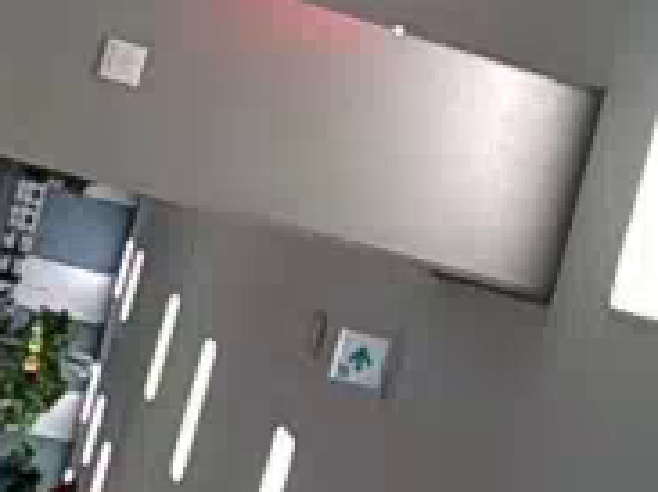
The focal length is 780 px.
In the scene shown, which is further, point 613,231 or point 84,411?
point 84,411

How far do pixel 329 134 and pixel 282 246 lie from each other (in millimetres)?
3290

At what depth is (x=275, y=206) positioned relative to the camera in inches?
93.67

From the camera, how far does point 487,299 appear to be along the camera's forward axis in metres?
3.030

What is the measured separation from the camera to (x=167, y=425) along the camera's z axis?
7.468 meters

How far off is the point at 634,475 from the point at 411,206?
3.038 feet

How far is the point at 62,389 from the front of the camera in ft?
30.325

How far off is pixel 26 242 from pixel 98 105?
9.880 meters

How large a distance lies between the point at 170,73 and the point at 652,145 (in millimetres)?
1391

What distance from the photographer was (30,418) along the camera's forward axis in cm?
891.0

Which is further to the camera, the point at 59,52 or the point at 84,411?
the point at 84,411

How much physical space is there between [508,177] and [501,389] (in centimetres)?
73.3

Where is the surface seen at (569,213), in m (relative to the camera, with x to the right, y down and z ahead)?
(0.746, -0.109, 2.685)

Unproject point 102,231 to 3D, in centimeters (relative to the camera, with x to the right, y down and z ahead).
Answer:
(-347.7, -20.6, 1157.6)

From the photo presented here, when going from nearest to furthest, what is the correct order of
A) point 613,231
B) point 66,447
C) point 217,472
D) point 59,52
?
point 59,52
point 613,231
point 217,472
point 66,447

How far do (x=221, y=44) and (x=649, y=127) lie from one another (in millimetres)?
1274

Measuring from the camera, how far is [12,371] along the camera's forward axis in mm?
8766

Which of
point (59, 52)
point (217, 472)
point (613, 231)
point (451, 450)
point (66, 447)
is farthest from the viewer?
point (66, 447)

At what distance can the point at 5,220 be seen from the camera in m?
11.437

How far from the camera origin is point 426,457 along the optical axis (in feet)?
10.395

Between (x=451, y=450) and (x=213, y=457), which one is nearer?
(x=451, y=450)

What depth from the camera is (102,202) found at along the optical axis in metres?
11.587

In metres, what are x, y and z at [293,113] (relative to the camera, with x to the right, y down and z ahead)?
(-0.116, -0.405, 2.375)
